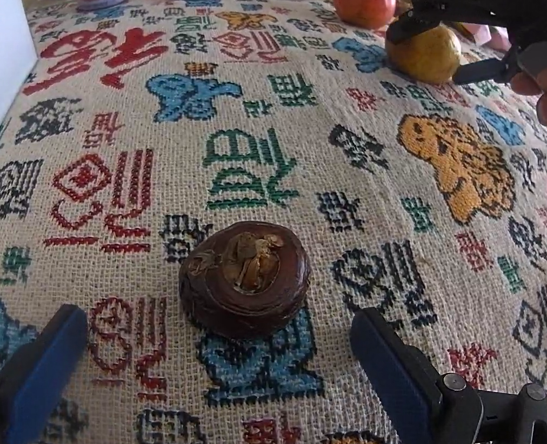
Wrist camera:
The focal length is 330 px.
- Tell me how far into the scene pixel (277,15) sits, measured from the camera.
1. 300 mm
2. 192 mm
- 1.
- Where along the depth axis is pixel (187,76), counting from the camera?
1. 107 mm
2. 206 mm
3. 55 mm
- 2.
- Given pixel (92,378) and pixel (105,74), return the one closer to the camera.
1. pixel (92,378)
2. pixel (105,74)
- 1.
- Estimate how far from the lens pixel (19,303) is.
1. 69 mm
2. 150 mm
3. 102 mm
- 3.
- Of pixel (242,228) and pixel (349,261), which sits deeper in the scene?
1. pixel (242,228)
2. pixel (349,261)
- 2.
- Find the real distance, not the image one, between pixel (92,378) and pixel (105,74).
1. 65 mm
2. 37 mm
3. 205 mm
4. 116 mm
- 3.
